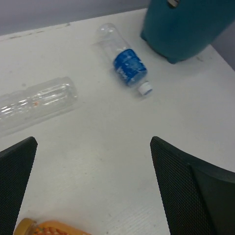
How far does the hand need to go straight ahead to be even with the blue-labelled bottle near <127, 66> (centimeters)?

31.5 centimeters forward.

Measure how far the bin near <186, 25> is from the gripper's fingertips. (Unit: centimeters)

About 44.3 centimeters straight-line.

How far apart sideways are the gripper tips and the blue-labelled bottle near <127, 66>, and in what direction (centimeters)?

7.2 centimeters right, roughly.

